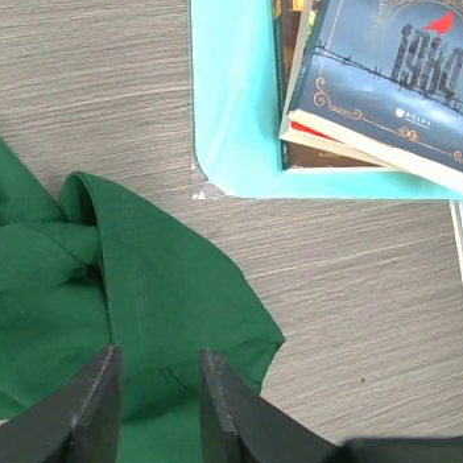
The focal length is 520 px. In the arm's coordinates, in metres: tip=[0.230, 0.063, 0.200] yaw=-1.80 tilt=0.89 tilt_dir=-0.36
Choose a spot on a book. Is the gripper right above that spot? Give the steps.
Book: pixel (417, 73)
Going straight down, the gripper lands at: (119, 333)
Gap right in the picture ~ 0.181 m
Gap up in the picture ~ 0.161 m
Picture right, in the arm's axes = (cos(yaw), sin(yaw)) = (cos(-1.80), sin(-1.80)) = (-0.227, -0.974)
Picture up, in the arm's axes = (-sin(yaw), cos(yaw)) = (0.974, -0.227)
Move = gap right * picture right + gap up * picture up = 0.181 * (-0.227, -0.974) + 0.161 * (0.974, -0.227) = (0.116, -0.213) m
Target = tip + move = (0.230, 0.063) + (0.116, -0.213) = (0.346, -0.150) m
Distance to move = sqrt(0.116**2 + (-0.213)**2) = 0.243 m
Lined up (within 0.02 m)? 0.243 >= 0.02, so no
